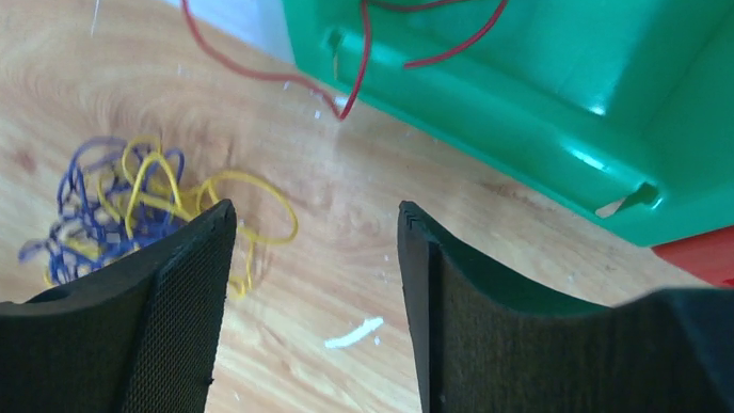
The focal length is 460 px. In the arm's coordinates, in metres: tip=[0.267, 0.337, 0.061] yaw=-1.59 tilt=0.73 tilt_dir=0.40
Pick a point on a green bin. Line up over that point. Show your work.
Green bin: at (549, 29)
Where the gripper would land: (361, 179)
Error right in the picture ~ 0.067 m
Error up in the picture ~ 0.059 m
Picture right, in the arm's axes = (cos(yaw), sin(yaw)) = (cos(-1.59), sin(-1.59)) = (-0.019, -1.000)
Picture up, in the arm's axes = (-sin(yaw), cos(yaw)) = (1.000, -0.019)
Move = error right * picture right + error up * picture up = 0.067 * (-0.019, -1.000) + 0.059 * (1.000, -0.019) = (0.058, -0.068) m
Target = tip + move = (0.267, 0.337) + (0.058, -0.068) = (0.325, 0.269) m
Distance to move = sqrt(0.058**2 + (-0.068)**2) = 0.089 m
Lined up to begin with (within 0.02 m)? 0.089 >= 0.02, so no
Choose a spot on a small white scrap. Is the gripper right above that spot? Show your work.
Small white scrap: at (355, 334)
Where the gripper would land: (361, 179)
Error right in the picture ~ -0.003 m
Error up in the picture ~ -0.075 m
Picture right, in the arm's axes = (cos(yaw), sin(yaw)) = (cos(-1.59), sin(-1.59)) = (-0.019, -1.000)
Picture up, in the arm's axes = (-sin(yaw), cos(yaw)) = (1.000, -0.019)
Move = error right * picture right + error up * picture up = -0.003 * (-0.019, -1.000) + (-0.075) * (1.000, -0.019) = (-0.075, 0.004) m
Target = tip + move = (0.267, 0.337) + (-0.075, 0.004) = (0.192, 0.341) m
Distance to move = sqrt((-0.075)**2 + 0.004**2) = 0.075 m
Lined up (within 0.02 m)? 0.075 >= 0.02, so no
